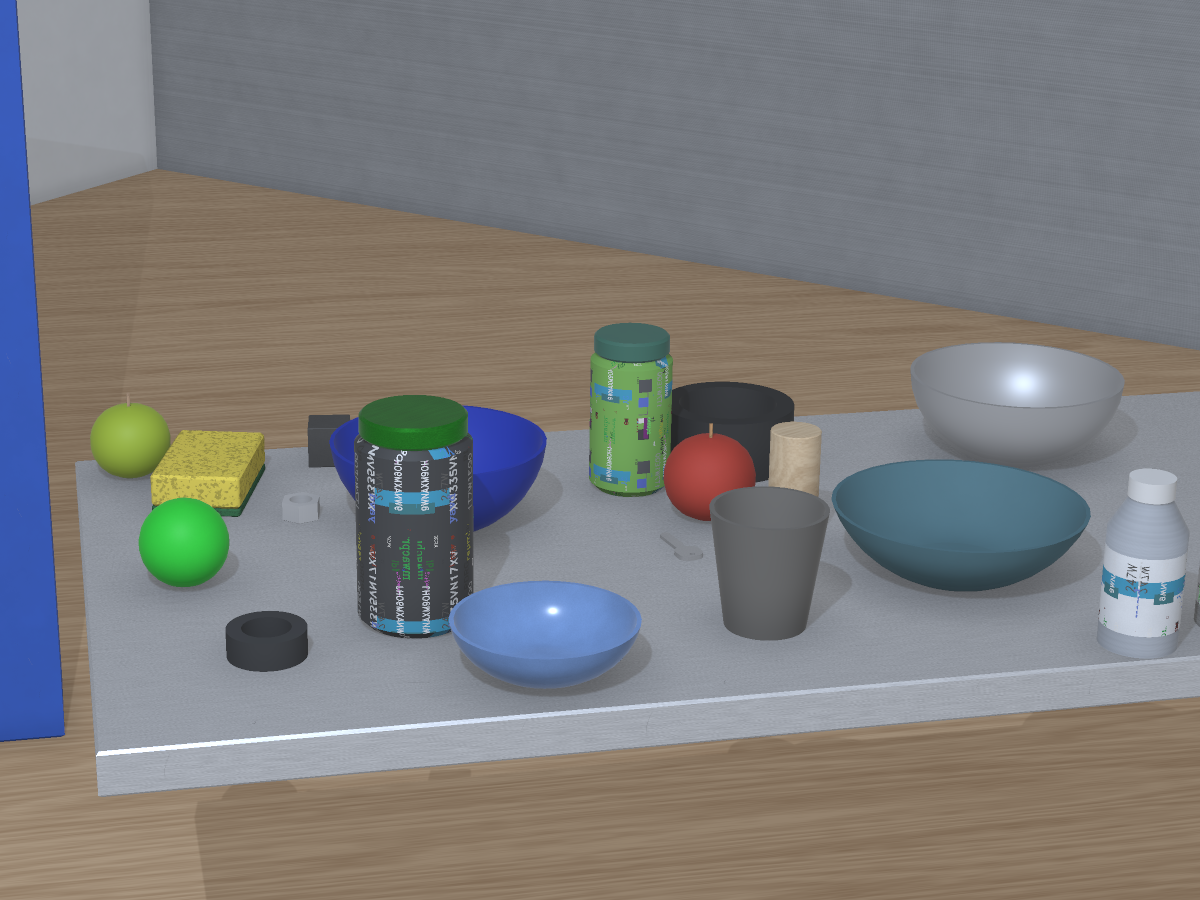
distance between the cup at (767, 558) and the jar at (413, 514) - 0.2 m
pixel (774, 827) distance from pixel (975, 396) - 0.9 m
range to pixel (575, 643) - 1.6 m
